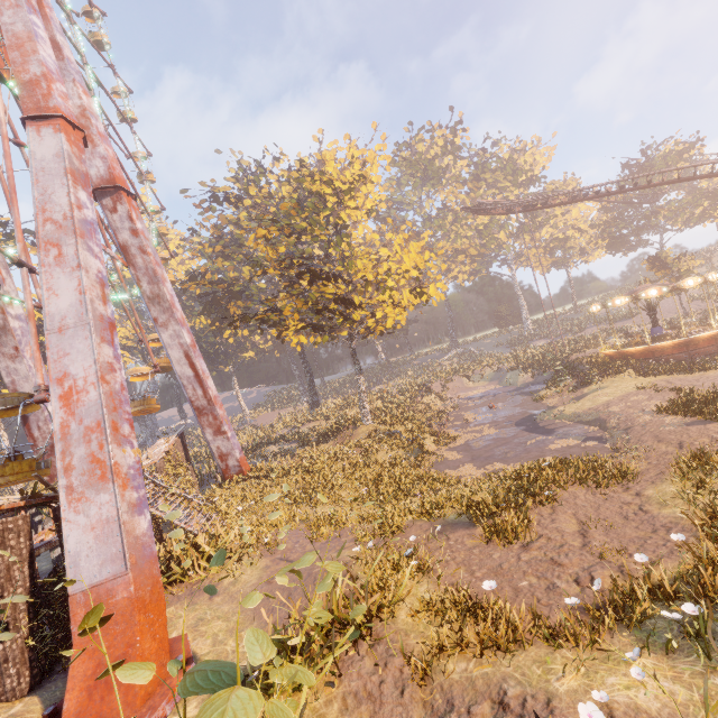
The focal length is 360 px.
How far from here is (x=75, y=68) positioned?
15.8 m

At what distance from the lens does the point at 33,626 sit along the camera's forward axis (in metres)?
7.66

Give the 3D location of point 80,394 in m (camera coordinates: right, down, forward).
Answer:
(-6.47, 0.82, 8.33)

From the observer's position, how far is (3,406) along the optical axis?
10.5 meters

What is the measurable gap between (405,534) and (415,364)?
65.3m

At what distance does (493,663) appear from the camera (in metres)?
5.11

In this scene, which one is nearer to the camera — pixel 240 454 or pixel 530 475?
pixel 530 475

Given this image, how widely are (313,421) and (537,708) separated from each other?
33370mm

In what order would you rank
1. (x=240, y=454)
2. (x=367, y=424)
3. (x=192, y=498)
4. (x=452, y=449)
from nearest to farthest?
(x=192, y=498), (x=452, y=449), (x=240, y=454), (x=367, y=424)

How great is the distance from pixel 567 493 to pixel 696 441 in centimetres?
495

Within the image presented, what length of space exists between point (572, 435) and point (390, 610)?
513 inches

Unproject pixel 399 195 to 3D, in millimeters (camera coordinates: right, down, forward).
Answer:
(7321, -29185, 64188)

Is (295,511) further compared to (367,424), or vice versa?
(367,424)

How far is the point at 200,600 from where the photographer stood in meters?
9.30

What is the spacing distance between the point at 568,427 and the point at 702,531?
37.5 ft

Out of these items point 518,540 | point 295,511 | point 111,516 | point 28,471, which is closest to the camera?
point 111,516

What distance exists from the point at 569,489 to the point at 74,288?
47.1 feet

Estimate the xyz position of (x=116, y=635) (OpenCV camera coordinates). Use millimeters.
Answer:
(-4488, 5109, 6633)

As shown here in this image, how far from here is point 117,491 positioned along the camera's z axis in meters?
7.59

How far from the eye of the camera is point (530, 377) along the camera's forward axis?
34188mm

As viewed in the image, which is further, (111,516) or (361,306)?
(361,306)

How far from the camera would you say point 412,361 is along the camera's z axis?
76375mm

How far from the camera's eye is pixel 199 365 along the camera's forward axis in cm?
1891
